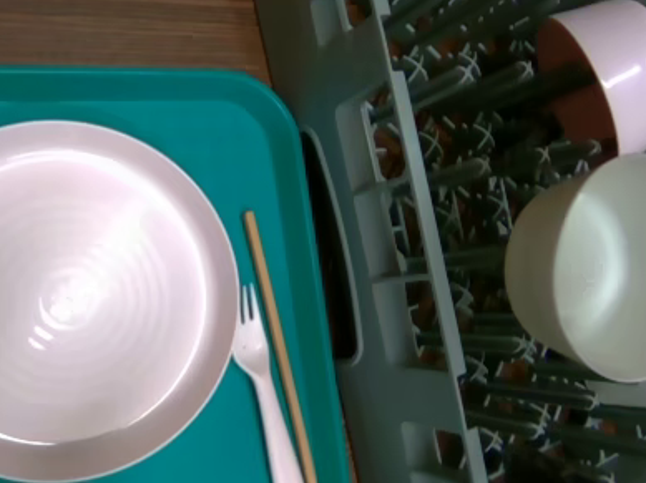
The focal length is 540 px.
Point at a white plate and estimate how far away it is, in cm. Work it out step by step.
Location: (52, 276)
Opposite edges: (49, 121), (49, 480)
Span in pixels = 480 - 121 = 359 px
Actual span ≈ 18.4 cm
Depth = focal length × actual span / span in pixels = 540 × 18.4 / 359 = 27.7 cm
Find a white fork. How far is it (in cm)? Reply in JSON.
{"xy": [251, 341], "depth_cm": 33.2}
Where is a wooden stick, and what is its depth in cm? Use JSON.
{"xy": [248, 218], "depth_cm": 33.7}
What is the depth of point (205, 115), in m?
0.34
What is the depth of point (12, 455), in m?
0.27
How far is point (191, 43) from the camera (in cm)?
33.9
